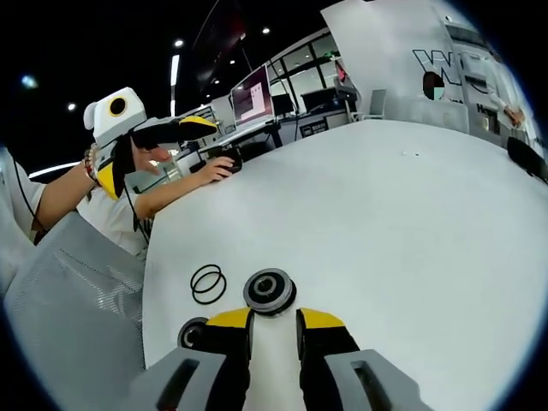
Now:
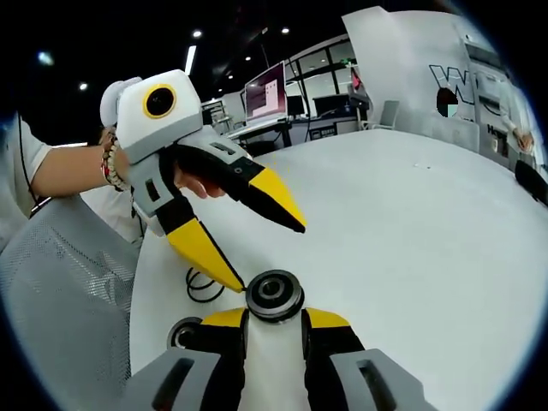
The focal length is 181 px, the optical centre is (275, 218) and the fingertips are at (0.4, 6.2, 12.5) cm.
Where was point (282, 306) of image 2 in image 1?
[276, 300]
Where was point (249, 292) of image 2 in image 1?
[246, 290]
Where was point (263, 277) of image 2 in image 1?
[257, 276]
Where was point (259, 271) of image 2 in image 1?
[254, 270]
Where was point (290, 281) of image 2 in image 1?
[282, 277]
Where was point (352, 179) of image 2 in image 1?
[340, 174]
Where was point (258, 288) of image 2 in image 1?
[253, 285]
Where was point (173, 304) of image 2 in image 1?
[180, 307]
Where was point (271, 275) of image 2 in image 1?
[265, 273]
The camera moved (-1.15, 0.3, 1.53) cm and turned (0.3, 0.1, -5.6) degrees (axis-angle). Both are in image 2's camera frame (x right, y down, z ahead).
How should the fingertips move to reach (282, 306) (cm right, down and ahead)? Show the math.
In image 1: (276, 300)
Lens distortion: too large to triangulate
Depth by eye ≈ 11.5 cm
Right of the camera ≈ 0.5 cm
Down from the camera ≈ 6.1 cm
Offset = (right, down, depth) - fingertips = (0.5, 6.1, 11.5) - (0.4, 6.2, 12.5) = (0.1, -0.1, -1.0) cm
If I closed now, would that point be between the fingertips? yes
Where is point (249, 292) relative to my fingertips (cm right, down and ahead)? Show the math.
In image 1: (246, 290)
Lens distortion: too large to triangulate
Depth by eye ≈ 13.1 cm
Right of the camera ≈ -2.0 cm
Down from the camera ≈ 5.7 cm
Offset = (right, down, depth) - fingertips = (-2.0, 5.7, 13.1) - (0.4, 6.2, 12.5) = (-2.4, -0.5, 0.6) cm
If I closed now, would that point be between the fingertips? maybe
